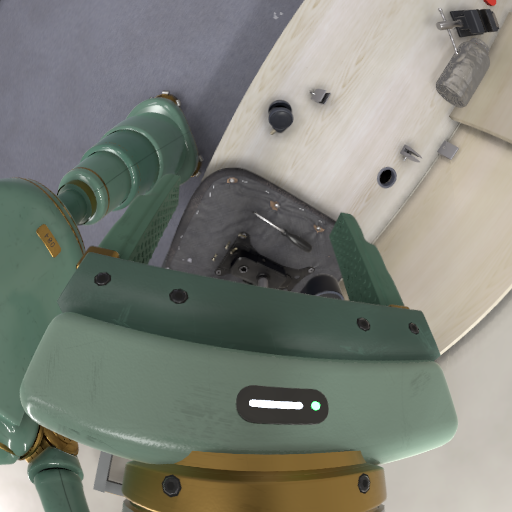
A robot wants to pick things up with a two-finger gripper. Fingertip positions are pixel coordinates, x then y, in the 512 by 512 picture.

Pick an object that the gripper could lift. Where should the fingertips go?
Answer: [[270, 130], [290, 107]]

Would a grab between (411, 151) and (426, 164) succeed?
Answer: No

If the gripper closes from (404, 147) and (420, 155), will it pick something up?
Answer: Yes

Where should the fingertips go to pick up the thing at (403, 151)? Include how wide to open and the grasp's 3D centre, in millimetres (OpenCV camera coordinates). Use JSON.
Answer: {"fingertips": [[407, 161], [413, 145]], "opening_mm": 52, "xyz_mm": [445, -294, 605]}

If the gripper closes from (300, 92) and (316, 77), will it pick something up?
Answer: No

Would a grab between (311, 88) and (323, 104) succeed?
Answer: Yes

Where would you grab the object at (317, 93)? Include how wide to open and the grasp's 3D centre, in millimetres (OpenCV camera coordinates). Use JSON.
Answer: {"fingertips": [[310, 86], [326, 103]], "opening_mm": 59, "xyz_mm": [152, -392, 528]}

